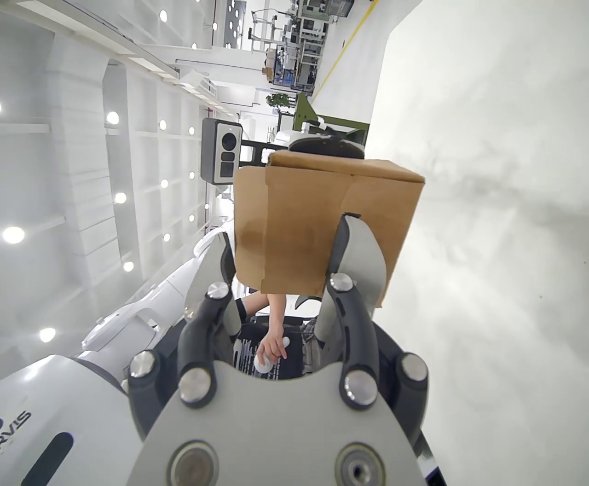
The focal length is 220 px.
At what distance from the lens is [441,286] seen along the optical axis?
265 millimetres

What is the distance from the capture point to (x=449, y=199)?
0.874 ft

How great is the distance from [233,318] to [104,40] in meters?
5.15

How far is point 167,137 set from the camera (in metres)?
5.12

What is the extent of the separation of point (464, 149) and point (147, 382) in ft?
1.15

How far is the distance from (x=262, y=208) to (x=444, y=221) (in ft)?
0.88

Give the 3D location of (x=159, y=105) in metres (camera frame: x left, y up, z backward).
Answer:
(2.803, 2.977, -4.723)

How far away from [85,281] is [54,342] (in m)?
1.03

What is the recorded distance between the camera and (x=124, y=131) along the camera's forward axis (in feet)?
13.11

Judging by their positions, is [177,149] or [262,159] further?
[177,149]

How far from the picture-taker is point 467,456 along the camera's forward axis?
0.632ft

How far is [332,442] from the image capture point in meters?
0.05

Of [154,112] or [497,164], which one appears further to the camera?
[154,112]

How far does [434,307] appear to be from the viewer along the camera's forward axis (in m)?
0.28

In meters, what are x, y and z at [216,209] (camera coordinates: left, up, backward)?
(2.181, 0.905, -6.910)

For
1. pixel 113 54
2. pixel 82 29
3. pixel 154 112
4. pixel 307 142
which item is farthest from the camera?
pixel 154 112

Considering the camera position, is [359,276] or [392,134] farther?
[392,134]

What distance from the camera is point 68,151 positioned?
316.5 cm

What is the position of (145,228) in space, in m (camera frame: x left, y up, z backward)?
(3.171, 0.222, -4.935)

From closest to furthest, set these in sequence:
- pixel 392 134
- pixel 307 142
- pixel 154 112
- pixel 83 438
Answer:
pixel 307 142 → pixel 83 438 → pixel 392 134 → pixel 154 112

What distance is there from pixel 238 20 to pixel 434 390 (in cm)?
758.5

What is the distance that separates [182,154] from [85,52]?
276.6 cm

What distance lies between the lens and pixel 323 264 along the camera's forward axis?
0.13 m
